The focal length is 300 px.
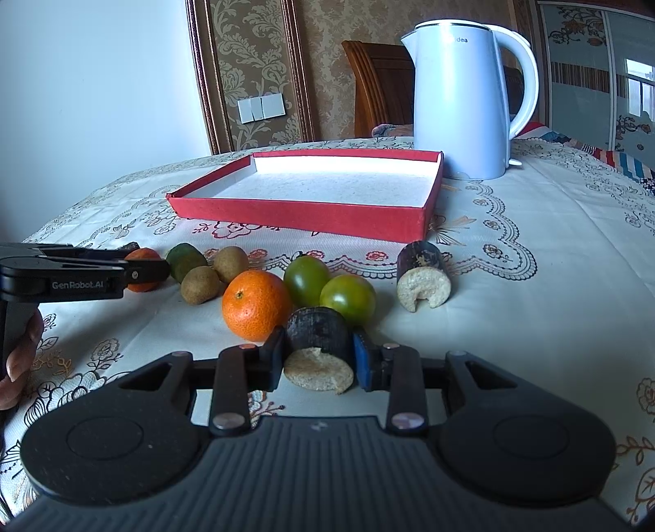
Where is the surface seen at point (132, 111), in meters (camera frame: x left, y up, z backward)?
(0.662, 0.530, -0.851)

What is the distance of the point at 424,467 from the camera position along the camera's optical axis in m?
0.042

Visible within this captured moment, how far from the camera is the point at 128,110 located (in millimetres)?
843

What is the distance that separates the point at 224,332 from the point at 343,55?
1339mm

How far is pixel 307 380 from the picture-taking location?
0.410 feet

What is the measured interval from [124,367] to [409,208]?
238 mm

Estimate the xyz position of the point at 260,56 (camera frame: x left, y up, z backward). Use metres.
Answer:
(0.210, 0.743, -0.929)

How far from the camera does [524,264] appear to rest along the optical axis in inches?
7.95

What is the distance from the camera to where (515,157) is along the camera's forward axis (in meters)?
0.454

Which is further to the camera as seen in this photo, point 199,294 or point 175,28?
point 175,28

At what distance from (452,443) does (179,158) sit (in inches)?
45.56

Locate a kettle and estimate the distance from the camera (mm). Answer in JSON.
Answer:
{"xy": [462, 98], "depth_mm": 336}

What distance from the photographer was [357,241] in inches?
10.53

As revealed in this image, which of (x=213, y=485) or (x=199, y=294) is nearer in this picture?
(x=213, y=485)

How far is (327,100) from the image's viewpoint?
1.181 meters

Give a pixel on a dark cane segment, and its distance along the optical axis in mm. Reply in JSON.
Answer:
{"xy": [319, 348], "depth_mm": 118}

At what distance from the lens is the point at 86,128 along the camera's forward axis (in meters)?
0.816

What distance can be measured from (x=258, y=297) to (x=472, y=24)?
1.381ft

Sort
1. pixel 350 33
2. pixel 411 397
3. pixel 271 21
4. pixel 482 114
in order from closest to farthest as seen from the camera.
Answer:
pixel 411 397 < pixel 482 114 < pixel 271 21 < pixel 350 33
